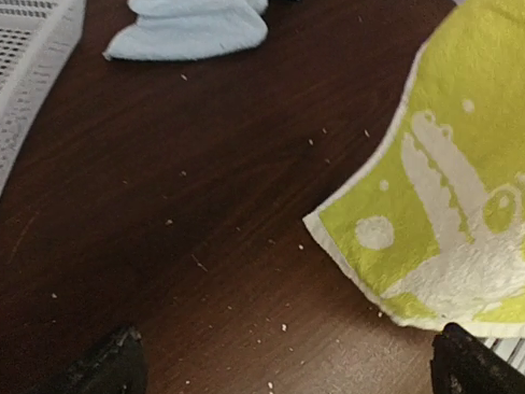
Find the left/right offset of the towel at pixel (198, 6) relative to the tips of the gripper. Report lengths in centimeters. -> Left by 10.1 cm.
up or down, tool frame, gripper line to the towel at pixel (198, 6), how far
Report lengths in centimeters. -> Up by 9.0 cm.
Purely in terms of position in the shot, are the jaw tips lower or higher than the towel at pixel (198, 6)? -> Lower.
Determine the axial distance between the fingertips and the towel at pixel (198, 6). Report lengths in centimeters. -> Approximately 34.4 cm.
